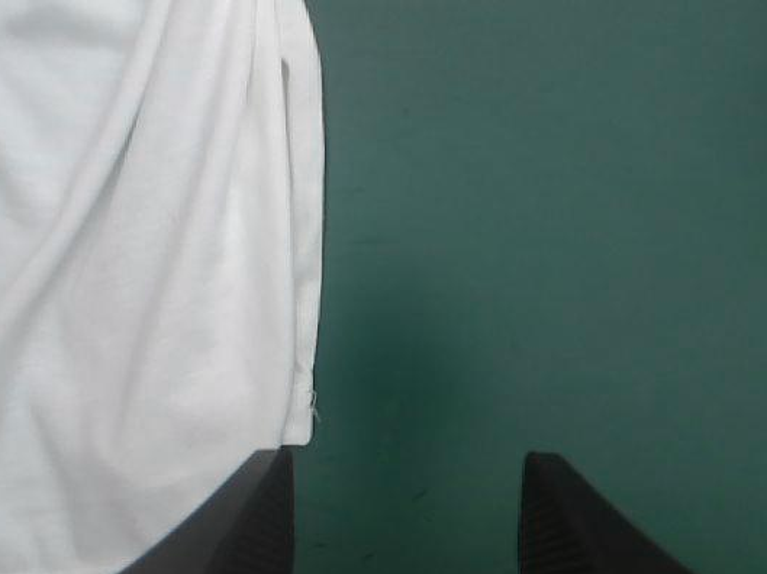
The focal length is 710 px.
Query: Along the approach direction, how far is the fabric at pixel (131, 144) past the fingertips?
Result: 18.4 centimetres forward.
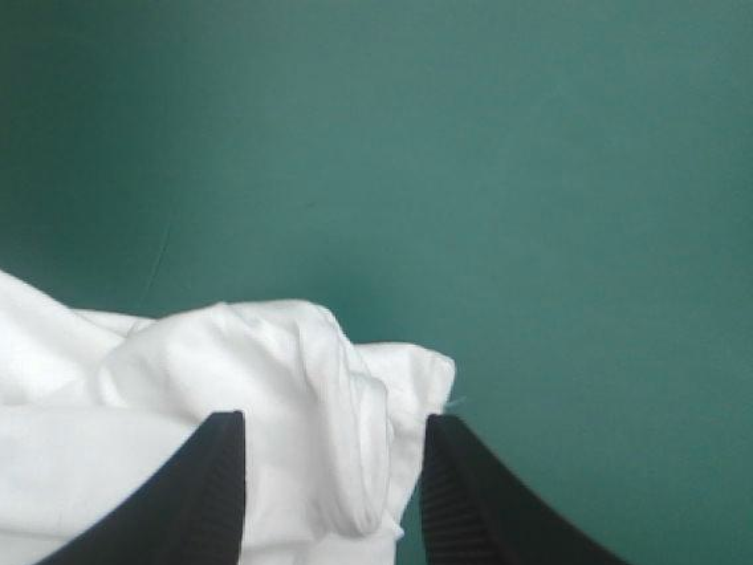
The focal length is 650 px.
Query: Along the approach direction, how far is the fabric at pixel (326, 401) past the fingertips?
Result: 6.0 centimetres forward.
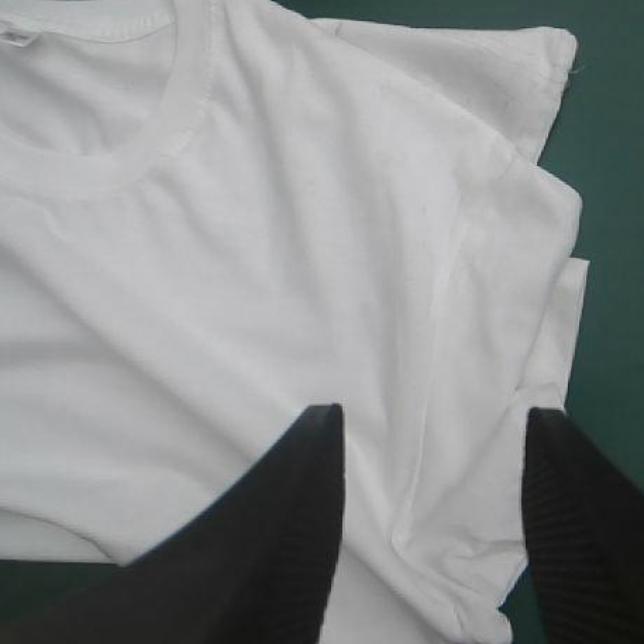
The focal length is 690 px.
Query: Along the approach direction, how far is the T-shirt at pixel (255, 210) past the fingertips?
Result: 23.1 centimetres forward.
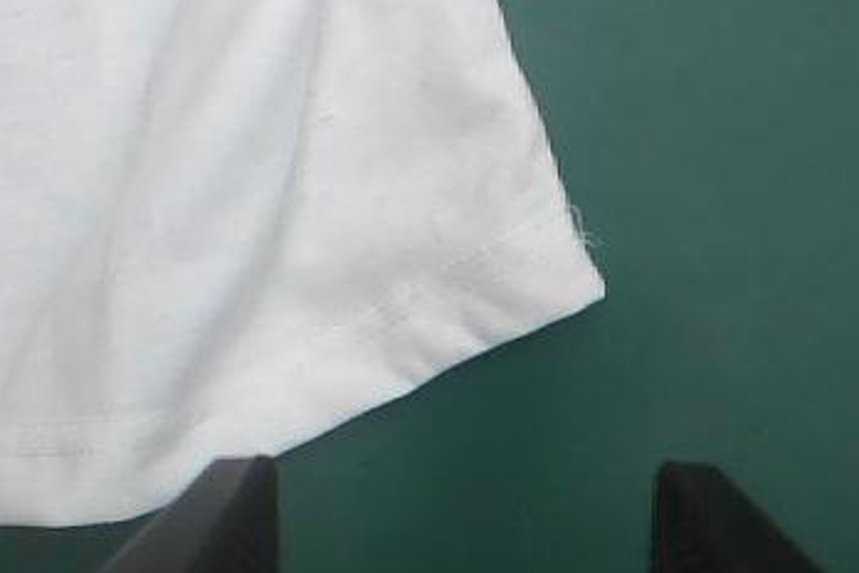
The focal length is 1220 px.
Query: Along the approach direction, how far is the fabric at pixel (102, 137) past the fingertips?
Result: 15.4 centimetres forward.
